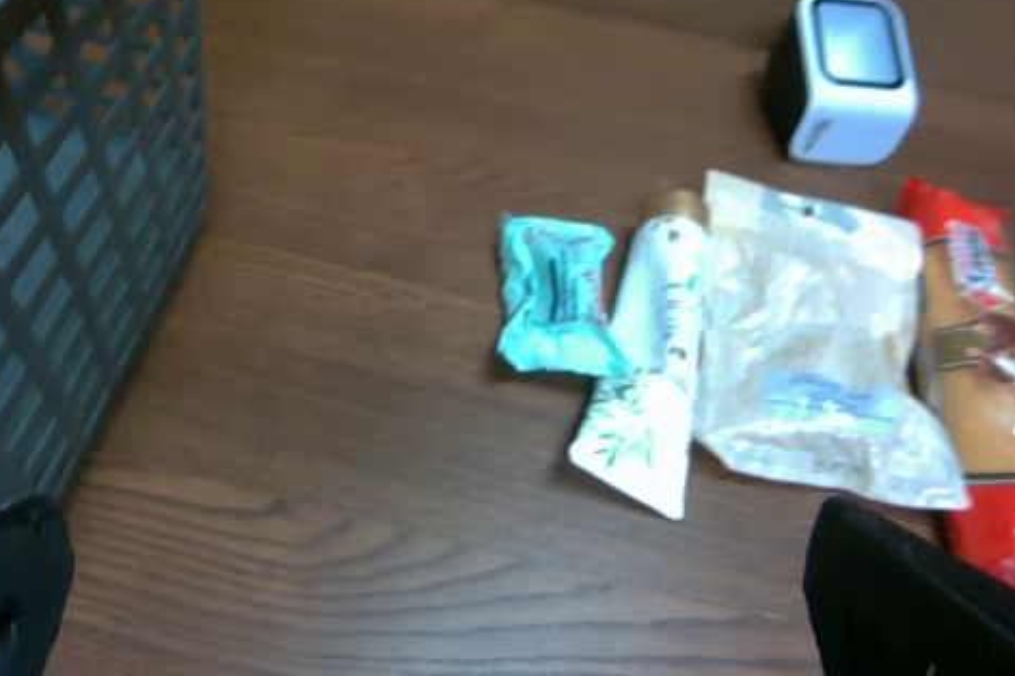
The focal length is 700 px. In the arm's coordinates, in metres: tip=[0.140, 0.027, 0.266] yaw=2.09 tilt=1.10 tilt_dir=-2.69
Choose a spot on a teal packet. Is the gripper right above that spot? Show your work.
Teal packet: at (558, 340)
Where the gripper would land: below the image
Error right in the image ≈ 0.108 m
Error up in the image ≈ 0.196 m
Image right, in the arm's axes = (cos(yaw), sin(yaw)) = (cos(2.09), sin(2.09)) = (-0.496, 0.868)
Image up, in the arm's axes = (-sin(yaw), cos(yaw)) = (-0.868, -0.496)
Move = error right × image right + error up × image up = 0.108 × (-0.496, 0.868) + 0.196 × (-0.868, -0.496) = (-0.224, -0.003) m
Target = tip + move = (0.140, 0.027) + (-0.224, -0.003) = (-0.084, 0.024) m
Length of the move = √((-0.224)² + (-0.003)²) = 0.224 m
Lined up (within 0.02 m)? 0.224 ≥ 0.02, so no
